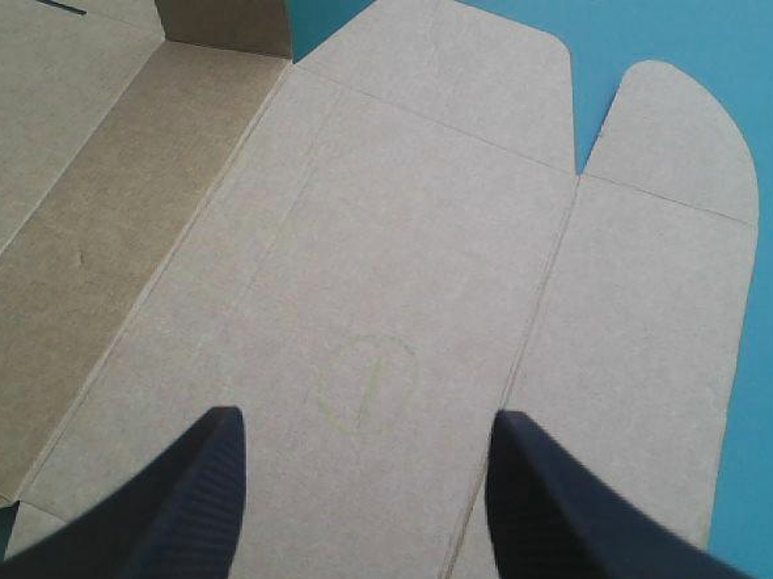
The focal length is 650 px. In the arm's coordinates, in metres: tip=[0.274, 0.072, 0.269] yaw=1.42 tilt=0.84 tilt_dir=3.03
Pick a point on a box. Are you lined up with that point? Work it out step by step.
Box: pixel (374, 236)
Where the gripper would land if lowered vertically: (377, 551)
Gap right in the image ~ -0.002 m
Gap up in the image ~ 0.161 m
Image right, in the arm's axes = (cos(yaw), sin(yaw)) = (cos(1.42), sin(1.42)) = (0.150, 0.989)
Image up, in the arm's axes = (-sin(yaw), cos(yaw)) = (-0.989, 0.150)
Move = gap right * image right + gap up * image up = -0.002 * (0.150, 0.989) + 0.161 * (-0.989, 0.150) = (-0.160, 0.022) m
New position = tip + move = (0.274, 0.072) + (-0.160, 0.022) = (0.114, 0.094) m
Length of the move = sqrt((-0.160)**2 + 0.022**2) = 0.162 m
Lined up (within 0.02 m)? 0.162 >= 0.02, so no
